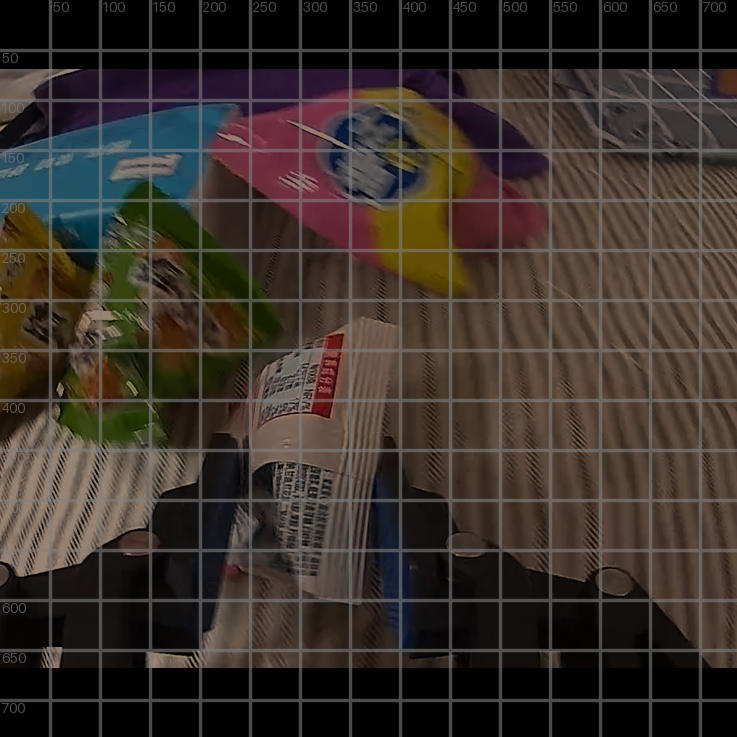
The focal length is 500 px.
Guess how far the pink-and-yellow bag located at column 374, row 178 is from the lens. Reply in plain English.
I'd estimate 0.16 meters.
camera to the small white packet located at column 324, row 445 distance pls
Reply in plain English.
That's 0.10 meters.
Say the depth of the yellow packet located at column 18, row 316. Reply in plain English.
Around 0.15 meters.
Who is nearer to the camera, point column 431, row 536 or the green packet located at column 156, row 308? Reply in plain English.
Point column 431, row 536 is nearer.
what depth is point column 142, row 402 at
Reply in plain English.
Point column 142, row 402 sits about 0.13 meters away.
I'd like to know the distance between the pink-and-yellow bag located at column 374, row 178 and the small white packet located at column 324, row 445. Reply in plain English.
~0.10 meters
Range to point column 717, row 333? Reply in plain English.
Depth: 0.17 meters.
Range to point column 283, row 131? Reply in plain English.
I'd estimate 0.16 meters.
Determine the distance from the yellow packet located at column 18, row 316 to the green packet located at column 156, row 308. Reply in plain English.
Approximately 0.06 meters.
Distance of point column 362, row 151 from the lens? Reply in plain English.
About 0.16 meters.
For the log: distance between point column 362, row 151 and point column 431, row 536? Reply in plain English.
Approximately 0.13 meters.
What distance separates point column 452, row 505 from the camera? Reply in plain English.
I'd say 0.14 meters.
